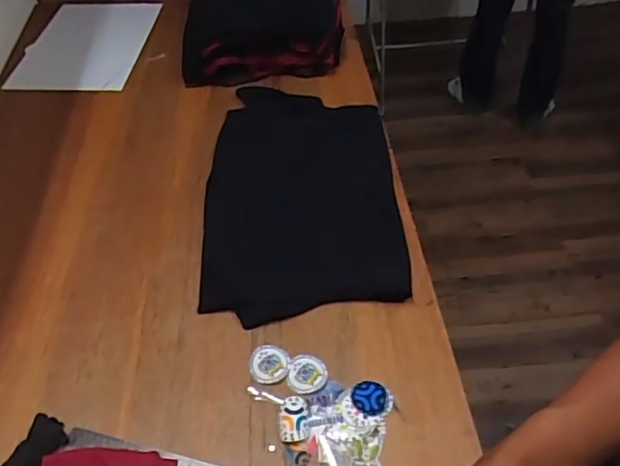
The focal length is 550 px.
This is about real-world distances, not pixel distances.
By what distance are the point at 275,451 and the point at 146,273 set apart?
14.96 inches

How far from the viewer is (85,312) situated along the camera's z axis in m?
0.902

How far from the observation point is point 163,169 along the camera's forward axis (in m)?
1.106

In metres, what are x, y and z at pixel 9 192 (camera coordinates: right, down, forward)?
(-0.594, -0.079, 1.089)

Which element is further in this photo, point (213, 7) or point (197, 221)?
point (213, 7)

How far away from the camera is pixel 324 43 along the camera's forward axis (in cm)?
129.6

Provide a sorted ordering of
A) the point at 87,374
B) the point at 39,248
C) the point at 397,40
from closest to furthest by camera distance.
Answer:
1. the point at 87,374
2. the point at 39,248
3. the point at 397,40

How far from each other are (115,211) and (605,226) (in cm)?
177.6

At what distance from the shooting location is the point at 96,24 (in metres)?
1.438

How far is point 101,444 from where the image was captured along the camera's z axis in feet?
2.448

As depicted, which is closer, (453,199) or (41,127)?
(41,127)

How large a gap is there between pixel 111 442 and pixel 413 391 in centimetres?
42.8

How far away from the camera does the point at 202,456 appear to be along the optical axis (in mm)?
738

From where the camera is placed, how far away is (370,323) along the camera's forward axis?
2.855 feet

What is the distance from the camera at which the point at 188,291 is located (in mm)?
914

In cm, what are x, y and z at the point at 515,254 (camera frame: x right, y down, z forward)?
(73.2, 7.8, 196.3)

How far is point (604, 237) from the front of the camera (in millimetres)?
2014

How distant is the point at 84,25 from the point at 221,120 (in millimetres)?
537

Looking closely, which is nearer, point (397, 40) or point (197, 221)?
point (197, 221)

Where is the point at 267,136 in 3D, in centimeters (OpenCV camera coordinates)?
(-9.3, -21.2, 120.5)

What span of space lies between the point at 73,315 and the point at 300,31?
78.4cm

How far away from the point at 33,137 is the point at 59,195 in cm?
23.1

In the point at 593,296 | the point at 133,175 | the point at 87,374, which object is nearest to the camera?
the point at 87,374
